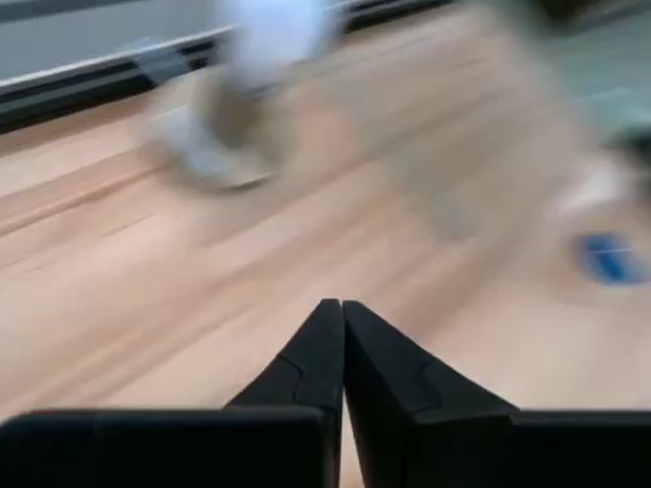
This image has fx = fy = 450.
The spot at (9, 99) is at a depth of 28 centimeters.
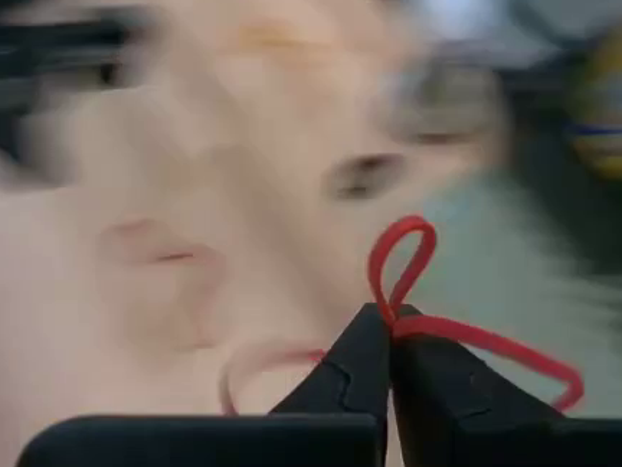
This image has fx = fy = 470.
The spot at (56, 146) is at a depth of 47 centimeters.
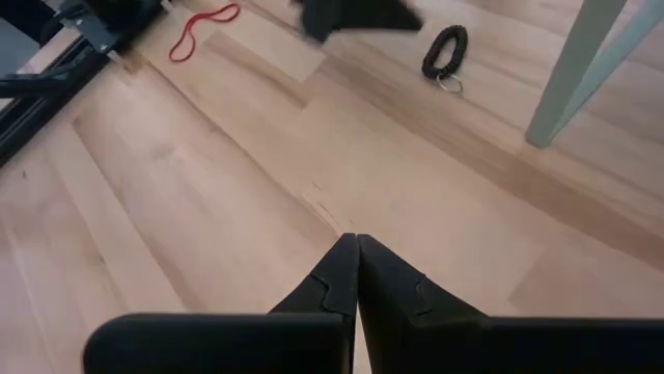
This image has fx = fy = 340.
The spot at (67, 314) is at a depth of 34 centimeters.
